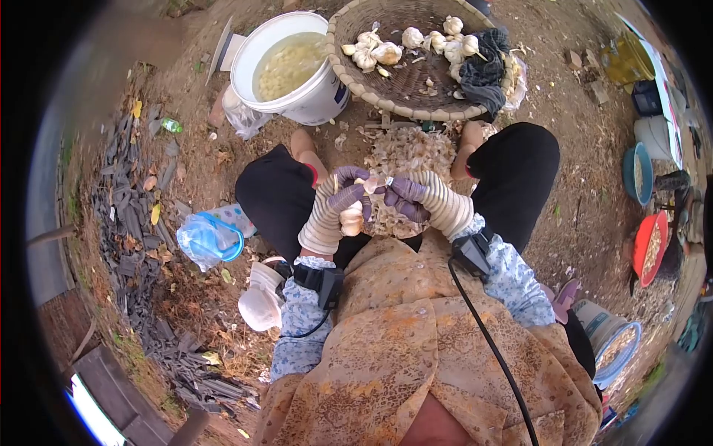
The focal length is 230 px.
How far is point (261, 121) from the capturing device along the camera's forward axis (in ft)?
2.611

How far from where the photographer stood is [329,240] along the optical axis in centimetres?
37.2

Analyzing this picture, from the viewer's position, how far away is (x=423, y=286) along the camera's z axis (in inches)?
11.96

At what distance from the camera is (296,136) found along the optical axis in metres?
0.820

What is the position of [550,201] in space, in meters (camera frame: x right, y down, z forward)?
(0.882, -0.126, 0.893)

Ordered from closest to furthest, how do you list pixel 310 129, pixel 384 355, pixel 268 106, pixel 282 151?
1. pixel 384 355
2. pixel 268 106
3. pixel 282 151
4. pixel 310 129

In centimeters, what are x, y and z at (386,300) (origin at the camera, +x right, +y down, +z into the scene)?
(1.8, 10.5, 31.6)

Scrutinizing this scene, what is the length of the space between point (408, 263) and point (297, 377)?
0.236 meters

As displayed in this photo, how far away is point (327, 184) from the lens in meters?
0.350

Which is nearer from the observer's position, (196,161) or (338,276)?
(338,276)

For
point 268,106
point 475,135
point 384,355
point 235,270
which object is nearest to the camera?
point 384,355

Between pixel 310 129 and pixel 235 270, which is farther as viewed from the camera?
pixel 235 270

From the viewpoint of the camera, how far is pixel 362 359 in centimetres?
22.8

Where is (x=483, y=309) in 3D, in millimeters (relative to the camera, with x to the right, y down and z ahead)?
(138, 105, 253)

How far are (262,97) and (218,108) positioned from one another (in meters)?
0.490

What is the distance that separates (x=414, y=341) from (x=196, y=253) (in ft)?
2.434

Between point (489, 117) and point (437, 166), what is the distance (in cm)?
30.4

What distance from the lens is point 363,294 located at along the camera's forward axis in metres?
0.340

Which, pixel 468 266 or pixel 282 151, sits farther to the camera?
pixel 282 151

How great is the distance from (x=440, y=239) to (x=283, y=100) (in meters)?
0.486

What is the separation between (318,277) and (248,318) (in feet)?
2.063

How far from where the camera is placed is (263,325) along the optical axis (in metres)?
0.780

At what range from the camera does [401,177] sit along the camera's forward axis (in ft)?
1.097
